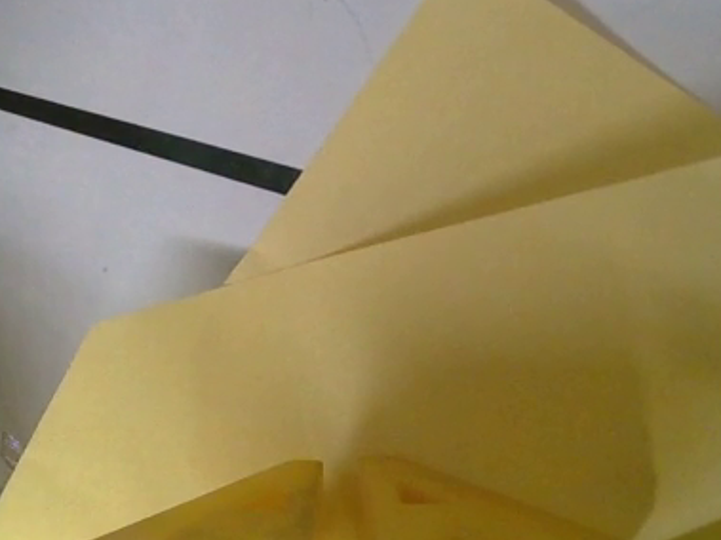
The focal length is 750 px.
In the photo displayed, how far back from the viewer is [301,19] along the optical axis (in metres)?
0.10

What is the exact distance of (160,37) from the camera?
0.362 feet

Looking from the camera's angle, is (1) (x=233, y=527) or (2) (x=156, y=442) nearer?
(1) (x=233, y=527)

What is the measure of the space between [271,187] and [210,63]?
0.069 ft

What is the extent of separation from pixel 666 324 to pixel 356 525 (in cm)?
4.2

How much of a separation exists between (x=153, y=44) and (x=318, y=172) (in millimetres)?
37

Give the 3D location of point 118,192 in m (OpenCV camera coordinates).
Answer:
(-0.039, -0.012, 0.118)

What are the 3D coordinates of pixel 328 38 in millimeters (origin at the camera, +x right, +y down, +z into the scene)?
(-4, -30, 96)

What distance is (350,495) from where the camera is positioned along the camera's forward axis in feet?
0.30

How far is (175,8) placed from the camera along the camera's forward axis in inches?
4.27

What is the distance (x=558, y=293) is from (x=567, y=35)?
0.03 m

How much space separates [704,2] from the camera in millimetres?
74

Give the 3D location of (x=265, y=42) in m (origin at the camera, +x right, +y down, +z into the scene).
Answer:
(-0.013, -0.031, 0.101)

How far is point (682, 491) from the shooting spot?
0.07 metres

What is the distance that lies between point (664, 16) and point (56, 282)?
0.336ft

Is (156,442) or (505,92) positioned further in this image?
(156,442)

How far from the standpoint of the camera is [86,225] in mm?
123

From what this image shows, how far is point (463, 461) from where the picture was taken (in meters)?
0.09

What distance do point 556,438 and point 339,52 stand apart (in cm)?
5.3

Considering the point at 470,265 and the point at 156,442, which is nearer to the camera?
the point at 470,265

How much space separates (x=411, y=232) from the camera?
0.293 feet
